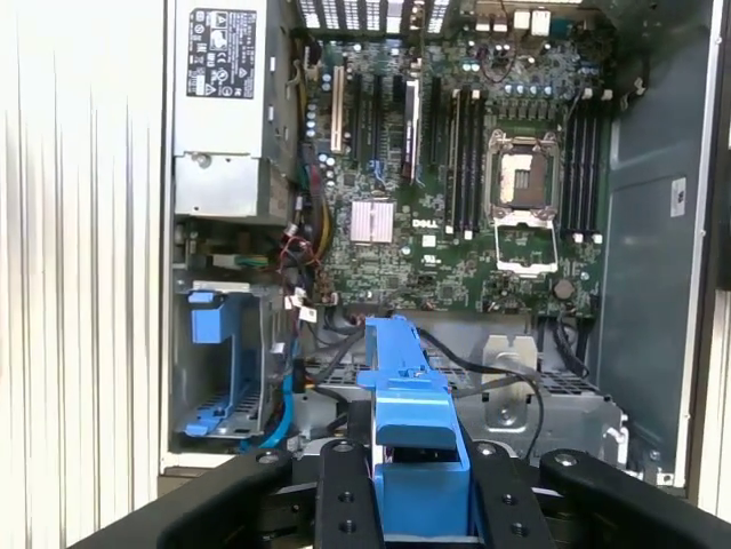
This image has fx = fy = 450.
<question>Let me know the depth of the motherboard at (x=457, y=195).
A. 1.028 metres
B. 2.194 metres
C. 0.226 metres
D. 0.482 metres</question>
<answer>D. 0.482 metres</answer>
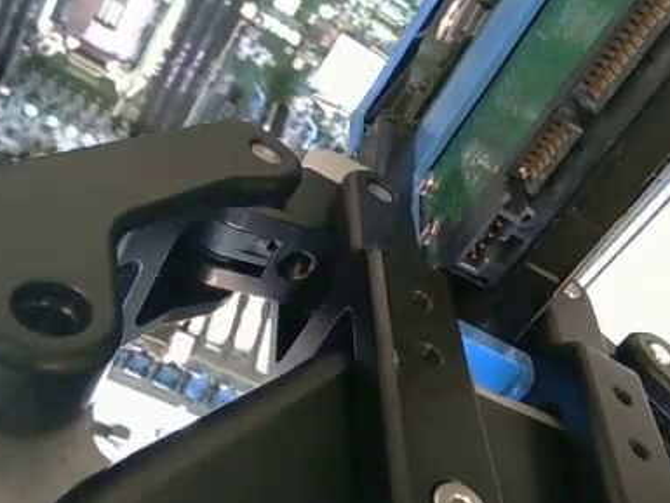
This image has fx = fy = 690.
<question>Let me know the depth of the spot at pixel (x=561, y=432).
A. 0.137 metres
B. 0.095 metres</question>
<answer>B. 0.095 metres</answer>
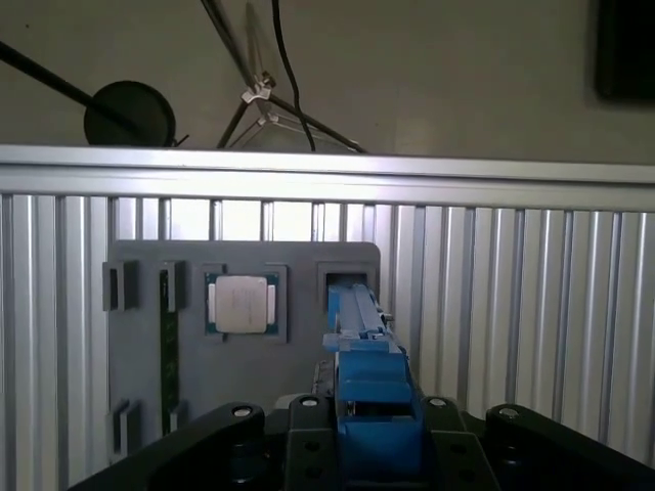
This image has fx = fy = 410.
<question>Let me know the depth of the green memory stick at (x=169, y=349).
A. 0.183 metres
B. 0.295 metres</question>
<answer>B. 0.295 metres</answer>
